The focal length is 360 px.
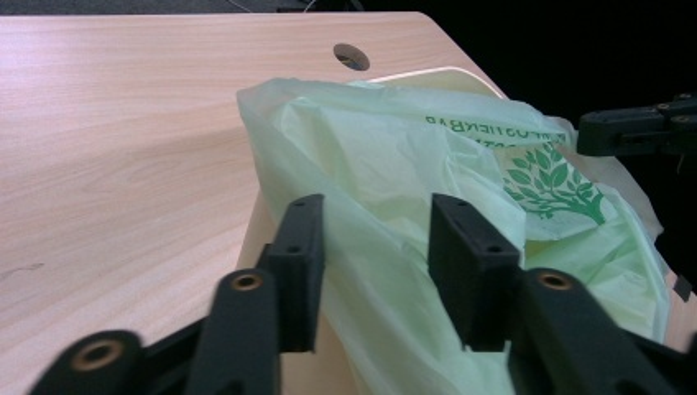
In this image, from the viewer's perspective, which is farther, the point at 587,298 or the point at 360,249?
the point at 360,249

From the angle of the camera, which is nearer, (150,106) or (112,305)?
(112,305)

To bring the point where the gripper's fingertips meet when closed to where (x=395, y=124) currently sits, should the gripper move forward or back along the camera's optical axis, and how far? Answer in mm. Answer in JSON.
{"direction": "forward", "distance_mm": 54}

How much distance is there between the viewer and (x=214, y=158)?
0.914ft

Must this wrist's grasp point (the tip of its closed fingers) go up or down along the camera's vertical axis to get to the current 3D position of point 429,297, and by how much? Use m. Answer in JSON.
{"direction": "down", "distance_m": 0.020}

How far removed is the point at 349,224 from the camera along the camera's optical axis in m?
0.102

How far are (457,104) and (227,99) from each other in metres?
0.216

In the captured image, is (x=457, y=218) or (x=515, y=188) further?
(x=515, y=188)

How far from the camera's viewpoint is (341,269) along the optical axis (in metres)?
0.099

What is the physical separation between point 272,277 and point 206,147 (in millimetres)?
240

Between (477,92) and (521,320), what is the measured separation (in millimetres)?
177

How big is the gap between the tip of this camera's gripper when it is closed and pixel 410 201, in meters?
0.036

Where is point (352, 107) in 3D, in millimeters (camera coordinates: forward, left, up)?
(158, -2, 40)

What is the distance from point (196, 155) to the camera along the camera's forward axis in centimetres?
27.4

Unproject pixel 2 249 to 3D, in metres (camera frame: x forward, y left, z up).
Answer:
(0.192, 0.187, -0.028)

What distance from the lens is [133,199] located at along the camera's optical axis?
0.235m

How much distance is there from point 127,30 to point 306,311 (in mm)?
347

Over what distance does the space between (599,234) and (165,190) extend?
26.8 centimetres

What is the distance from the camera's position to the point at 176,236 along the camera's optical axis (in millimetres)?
235

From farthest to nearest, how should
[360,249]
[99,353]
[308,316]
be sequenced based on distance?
[360,249], [308,316], [99,353]

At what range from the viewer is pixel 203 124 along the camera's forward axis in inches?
11.50

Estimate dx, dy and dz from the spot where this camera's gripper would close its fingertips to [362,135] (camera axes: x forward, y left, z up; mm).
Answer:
(41, 3, 34)

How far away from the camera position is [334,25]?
46.3 centimetres

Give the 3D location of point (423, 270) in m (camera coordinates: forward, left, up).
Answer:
(0.101, -0.021, -0.021)

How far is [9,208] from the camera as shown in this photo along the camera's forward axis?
20.3 centimetres

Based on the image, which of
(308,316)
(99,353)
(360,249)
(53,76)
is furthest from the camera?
(53,76)

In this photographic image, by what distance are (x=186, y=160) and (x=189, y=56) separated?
0.393ft
